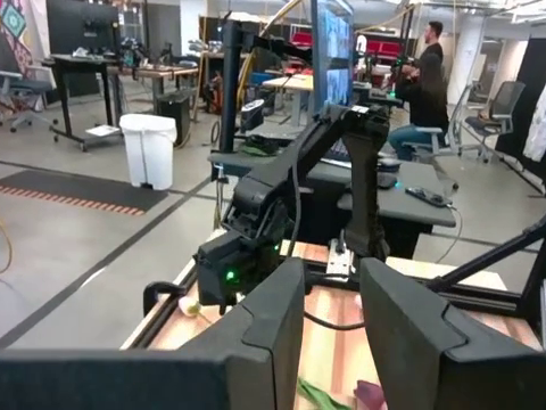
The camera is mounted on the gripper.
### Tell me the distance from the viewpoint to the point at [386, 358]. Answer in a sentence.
It's about 0.08m away.

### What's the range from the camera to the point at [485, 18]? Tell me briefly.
4.62m.

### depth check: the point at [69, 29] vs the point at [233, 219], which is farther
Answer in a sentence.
The point at [69, 29] is deeper.

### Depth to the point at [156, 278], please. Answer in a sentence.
I'd say 2.20m.

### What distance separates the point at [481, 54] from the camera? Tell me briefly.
Close to 4.81m.

